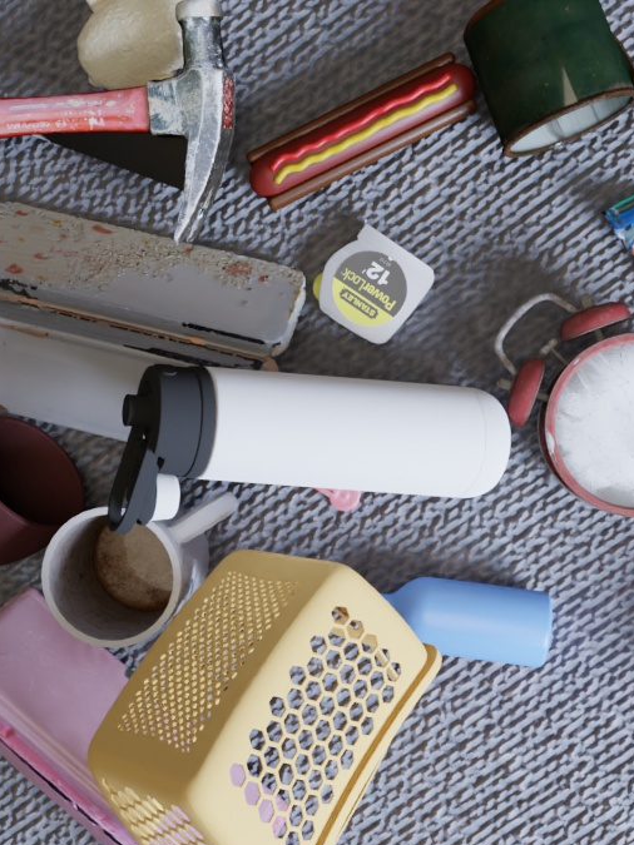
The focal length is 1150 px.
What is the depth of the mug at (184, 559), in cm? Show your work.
Opposite edges: (55, 618), (237, 499)
Physical span parallel to the image plane: about 13.6 cm
Span in pixels = sqrt((237 - 55)^2 + (618 - 499)^2) = 217 px
Depth = focal length * physical span / span in pixels = 1150 * 13.6 / 217 = 72.1 cm
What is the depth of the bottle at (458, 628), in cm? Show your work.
Opposite edges: (383, 597), (553, 620)
Physical span parallel to the image plane: about 10.9 cm
Span in pixels = sqrt((553 - 383)^2 + (620 - 597)^2) = 172 px
Depth = focal length * physical span / span in pixels = 1150 * 10.9 / 172 = 72.9 cm
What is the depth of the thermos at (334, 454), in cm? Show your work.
Opposite edges: (126, 446), (509, 446)
Physical span parallel to the image plane: about 22.6 cm
Span in pixels = 509 - 126 = 383 px
Depth = focal length * physical span / span in pixels = 1150 * 22.6 / 383 = 67.9 cm
